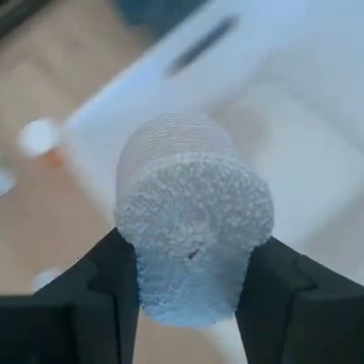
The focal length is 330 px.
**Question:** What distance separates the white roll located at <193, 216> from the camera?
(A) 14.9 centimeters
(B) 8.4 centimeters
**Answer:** B

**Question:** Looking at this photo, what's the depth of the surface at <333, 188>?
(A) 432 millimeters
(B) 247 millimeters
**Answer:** A

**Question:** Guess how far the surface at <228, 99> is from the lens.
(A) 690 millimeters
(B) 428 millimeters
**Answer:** B

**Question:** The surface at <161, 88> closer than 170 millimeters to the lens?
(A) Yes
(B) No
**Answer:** B

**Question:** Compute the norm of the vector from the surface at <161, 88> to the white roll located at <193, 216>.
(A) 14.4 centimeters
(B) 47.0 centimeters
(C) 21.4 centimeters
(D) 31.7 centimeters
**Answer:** C

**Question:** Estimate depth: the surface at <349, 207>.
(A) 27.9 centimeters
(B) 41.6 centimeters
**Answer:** B

